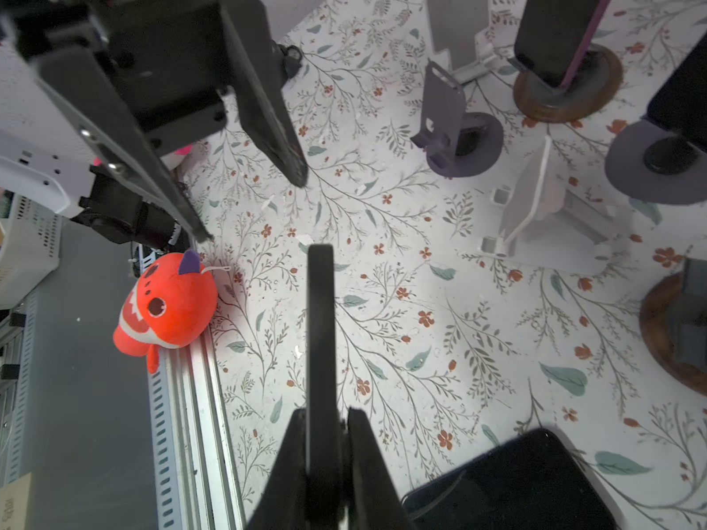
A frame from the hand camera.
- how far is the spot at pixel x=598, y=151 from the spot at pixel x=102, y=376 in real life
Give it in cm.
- 74.1 centimetres
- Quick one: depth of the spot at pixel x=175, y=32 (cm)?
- 12.3 centimetres
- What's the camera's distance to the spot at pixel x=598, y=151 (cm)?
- 30.8 centimetres
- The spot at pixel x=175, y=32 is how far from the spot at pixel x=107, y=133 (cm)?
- 5.5 centimetres
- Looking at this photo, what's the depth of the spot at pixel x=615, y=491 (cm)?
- 24.2 centimetres
